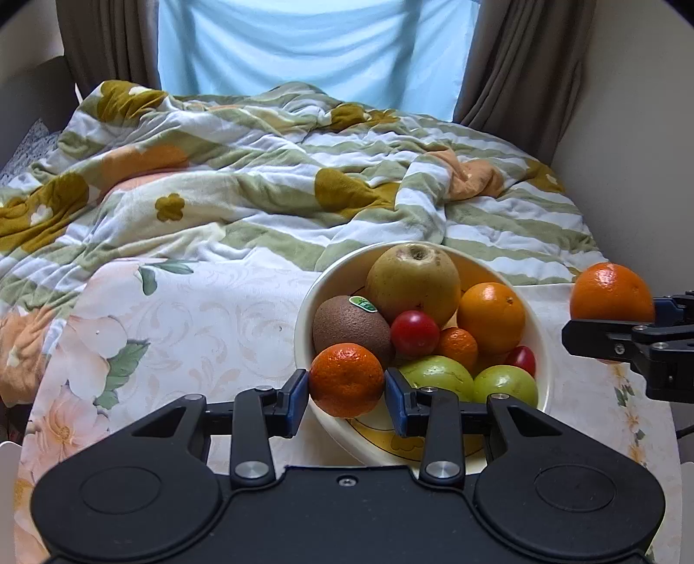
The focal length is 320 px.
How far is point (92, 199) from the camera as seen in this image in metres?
0.596

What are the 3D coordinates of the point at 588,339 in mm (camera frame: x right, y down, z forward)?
(112, 17, 119)

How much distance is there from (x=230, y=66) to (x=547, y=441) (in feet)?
5.008

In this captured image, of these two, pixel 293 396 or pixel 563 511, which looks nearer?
pixel 563 511

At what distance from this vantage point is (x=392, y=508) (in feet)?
0.169

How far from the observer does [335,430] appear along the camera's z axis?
0.176 m

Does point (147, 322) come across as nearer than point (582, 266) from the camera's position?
Yes

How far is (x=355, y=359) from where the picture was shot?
138 mm

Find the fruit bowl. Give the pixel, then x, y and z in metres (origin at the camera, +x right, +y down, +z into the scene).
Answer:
(540,343), at (0.157, 0.033, 0.229)

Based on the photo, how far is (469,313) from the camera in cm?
22.9

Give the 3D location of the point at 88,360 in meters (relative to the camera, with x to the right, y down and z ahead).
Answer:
(-0.220, 0.048, 0.207)

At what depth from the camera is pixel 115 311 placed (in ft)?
0.783

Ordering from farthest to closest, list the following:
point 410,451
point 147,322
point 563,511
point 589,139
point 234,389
point 589,139, point 147,322, point 234,389, point 410,451, point 563,511

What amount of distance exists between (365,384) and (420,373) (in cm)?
6.0

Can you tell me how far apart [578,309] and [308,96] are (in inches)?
42.69

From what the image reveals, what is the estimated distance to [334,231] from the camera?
1.904 feet

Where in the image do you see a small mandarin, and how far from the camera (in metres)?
(347, 380), 0.134 metres

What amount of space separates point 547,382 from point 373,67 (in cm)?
134.6

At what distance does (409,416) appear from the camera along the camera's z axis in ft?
0.327
